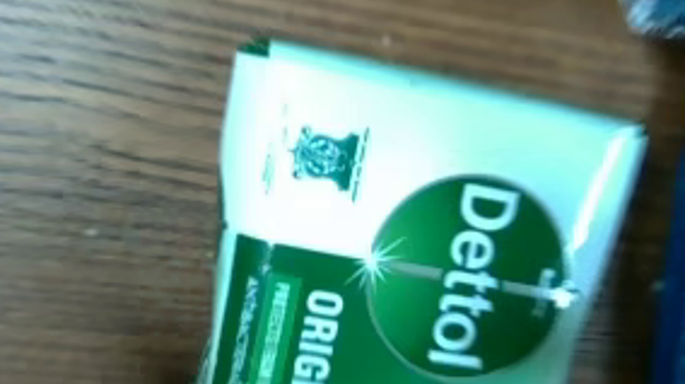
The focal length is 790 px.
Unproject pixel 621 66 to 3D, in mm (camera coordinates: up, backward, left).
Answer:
(21, -131, -48)

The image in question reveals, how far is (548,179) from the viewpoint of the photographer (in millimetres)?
106

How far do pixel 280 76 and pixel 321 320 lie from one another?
3.3 centimetres

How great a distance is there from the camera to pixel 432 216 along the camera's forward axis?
10.5 cm

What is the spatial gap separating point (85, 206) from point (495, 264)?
69 mm

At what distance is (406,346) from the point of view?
10.7 centimetres

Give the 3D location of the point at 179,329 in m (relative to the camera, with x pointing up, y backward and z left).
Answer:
(-0.023, -0.136, 0.028)

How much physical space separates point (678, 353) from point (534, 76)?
0.172 feet

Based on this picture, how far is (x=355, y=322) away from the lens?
10.6 centimetres

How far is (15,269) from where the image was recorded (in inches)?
5.23

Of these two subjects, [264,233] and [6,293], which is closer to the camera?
[264,233]

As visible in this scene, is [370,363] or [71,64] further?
[71,64]

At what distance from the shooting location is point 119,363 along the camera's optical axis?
0.447ft

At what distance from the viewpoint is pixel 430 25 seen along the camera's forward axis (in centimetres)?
12.9

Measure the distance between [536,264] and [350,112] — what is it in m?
0.033

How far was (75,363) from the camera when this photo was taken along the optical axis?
0.136 metres

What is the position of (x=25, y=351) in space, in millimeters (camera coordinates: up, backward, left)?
(-27, -135, 53)

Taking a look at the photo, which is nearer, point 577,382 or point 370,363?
point 370,363

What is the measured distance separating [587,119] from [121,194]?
0.075 meters

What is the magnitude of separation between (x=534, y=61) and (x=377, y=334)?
5.5 centimetres

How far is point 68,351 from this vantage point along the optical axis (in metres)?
0.136
